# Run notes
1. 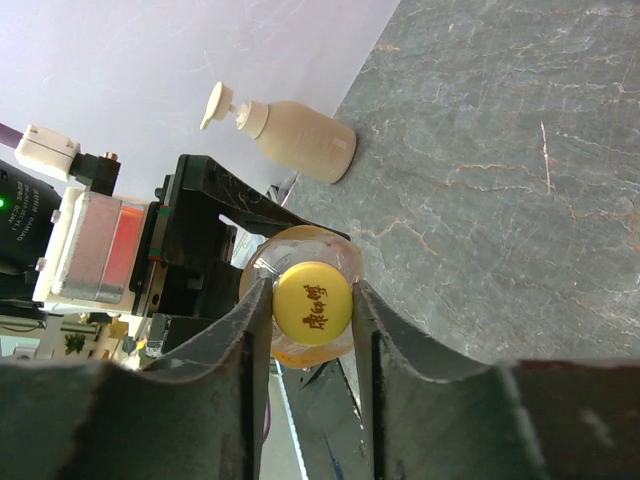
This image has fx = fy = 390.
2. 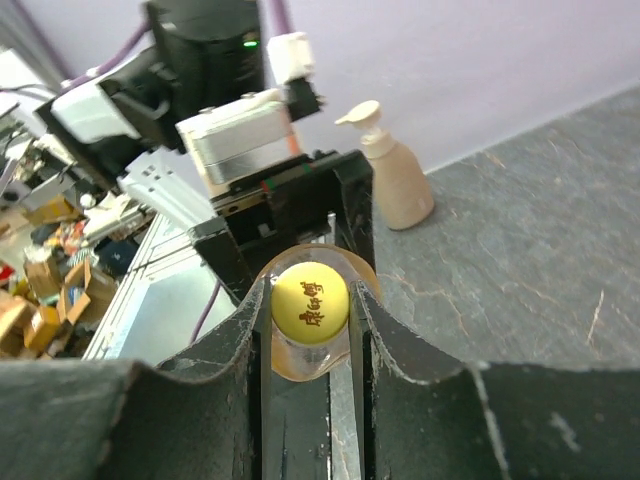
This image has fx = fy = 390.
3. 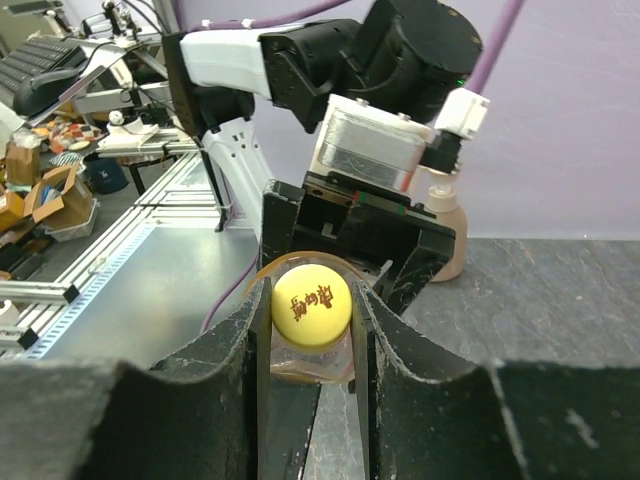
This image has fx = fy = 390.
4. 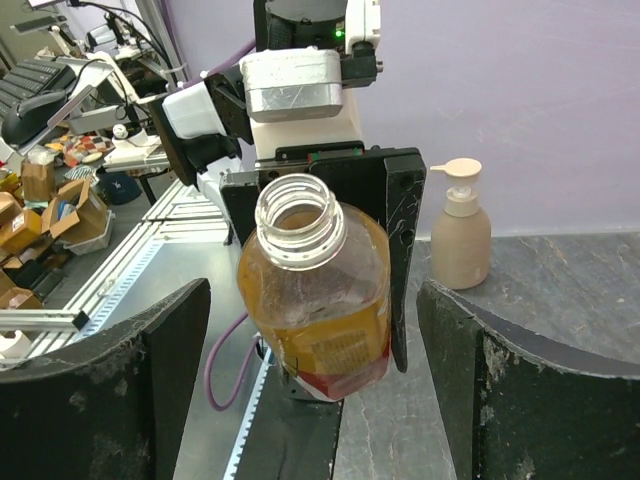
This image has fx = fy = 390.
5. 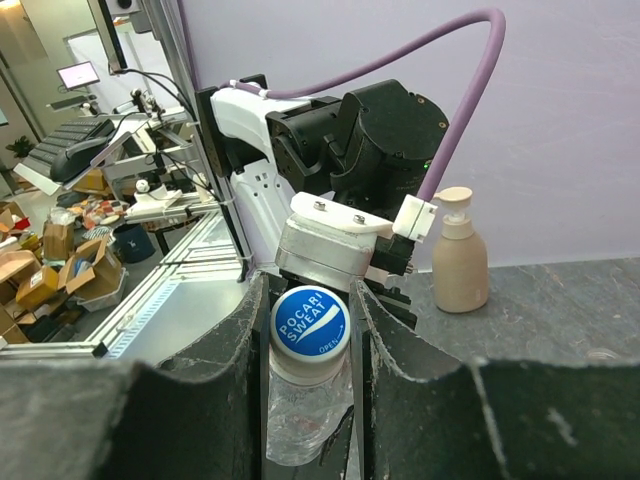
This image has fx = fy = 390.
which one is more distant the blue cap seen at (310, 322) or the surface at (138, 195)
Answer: That would be the surface at (138, 195).
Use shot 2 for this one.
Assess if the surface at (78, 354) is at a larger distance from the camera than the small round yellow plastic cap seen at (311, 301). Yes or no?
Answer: Yes.
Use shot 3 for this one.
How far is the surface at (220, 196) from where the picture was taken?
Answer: It's 871mm away.
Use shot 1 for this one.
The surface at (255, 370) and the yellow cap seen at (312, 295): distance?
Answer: Roughly 46mm in a straight line.
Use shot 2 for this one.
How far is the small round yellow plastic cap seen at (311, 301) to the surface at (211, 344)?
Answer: That's roughly 57mm.
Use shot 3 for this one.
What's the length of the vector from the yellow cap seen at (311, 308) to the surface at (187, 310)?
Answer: 601mm or so.
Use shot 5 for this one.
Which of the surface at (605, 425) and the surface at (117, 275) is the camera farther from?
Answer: The surface at (117, 275) is more distant.
